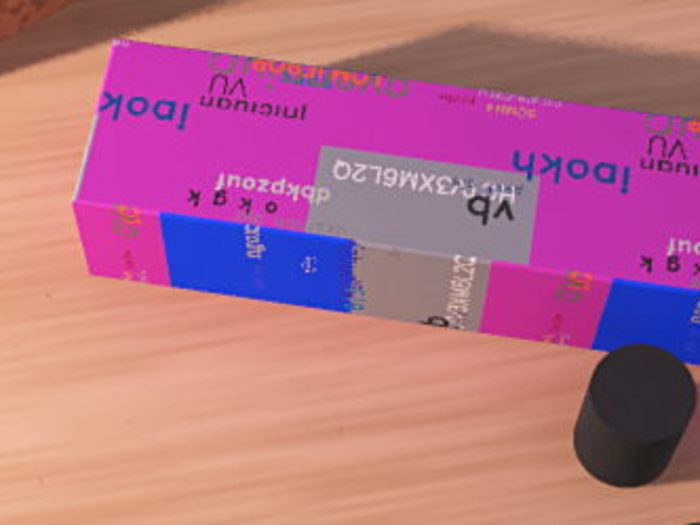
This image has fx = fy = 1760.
[request] depth from camera for the box located at [500, 214]
1. 40.1 cm
2. 227.8 cm
3. 127.7 cm
4. 71.6 cm
[reply] 1.
[request] Does pixel [127, 266] fall at a range of less than 60 cm from the camera?
1. Yes
2. No
[reply] 1.
[request] Estimate the camera's range to pixel [254, 205].
1. 24.5 cm
2. 40.1 cm
[reply] 2.
